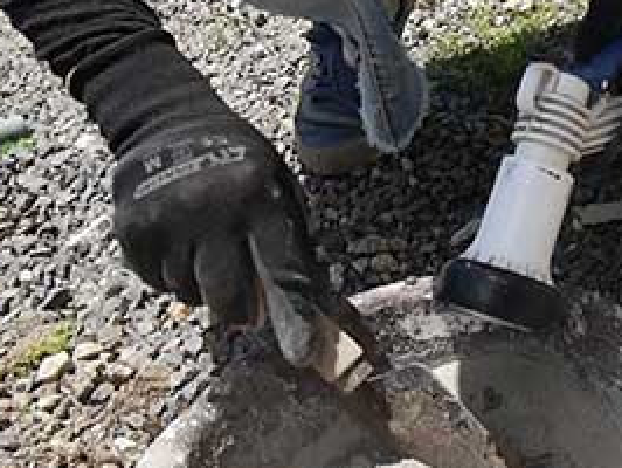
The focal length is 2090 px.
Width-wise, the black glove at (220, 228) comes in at 0.11 m.
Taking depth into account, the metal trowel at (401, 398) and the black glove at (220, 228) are 0.25 m apart.
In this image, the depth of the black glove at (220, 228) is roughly 1.32 m.
